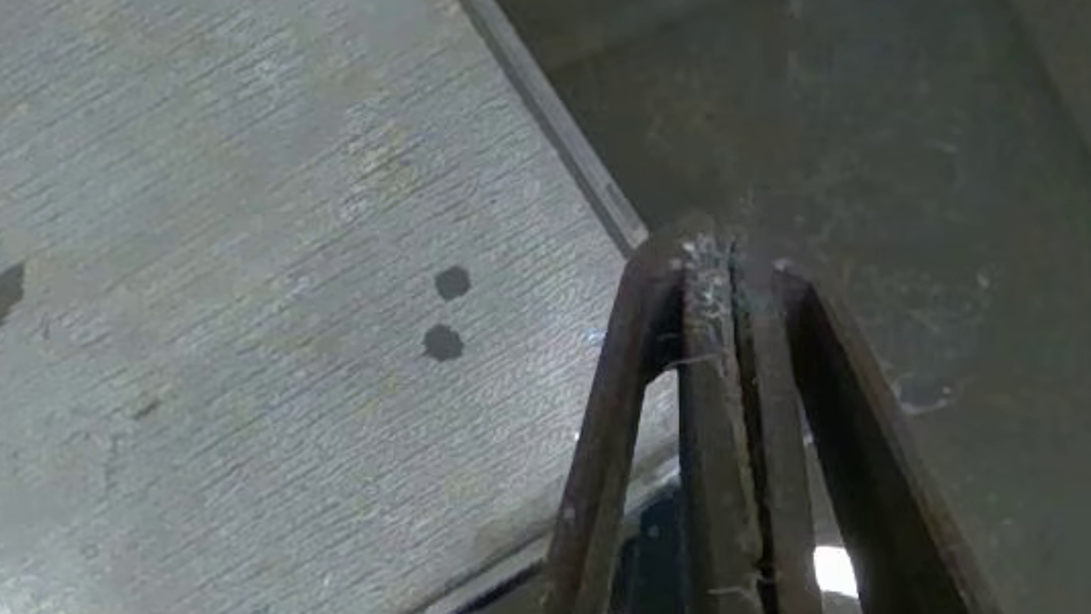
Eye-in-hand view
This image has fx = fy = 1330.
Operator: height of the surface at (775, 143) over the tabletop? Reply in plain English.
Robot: Its height is 0.0 cm.
